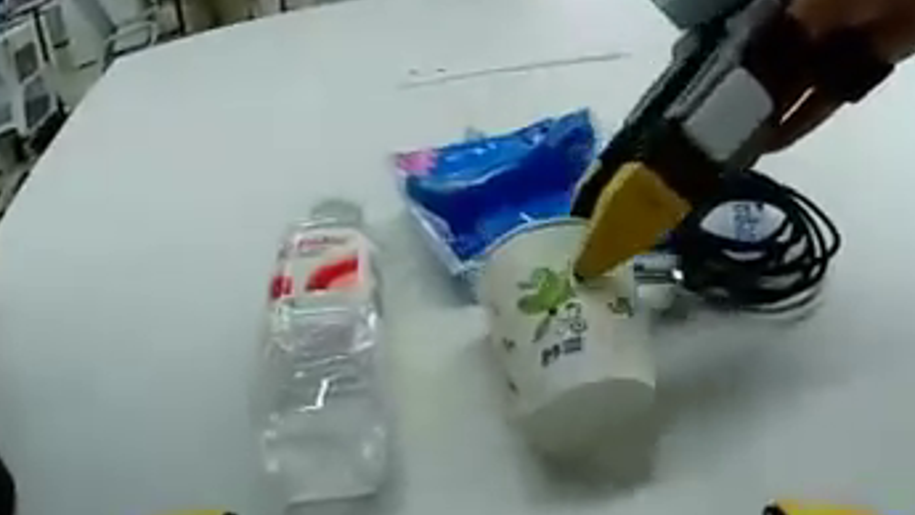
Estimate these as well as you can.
What gripper opening do I need for the paper cup? No need to be exact.
Maybe 61 millimetres.
How far off is the paper cup at (571, 343) from the blue plastic packet at (470, 189)? No need to be exact.
Straight line: 131 millimetres.
What size is the paper cup along its longest edge? No need to be exact.
Maybe 100 millimetres.
Of the paper cup and the blue plastic packet, which has the smaller depth?
The paper cup, it seems.
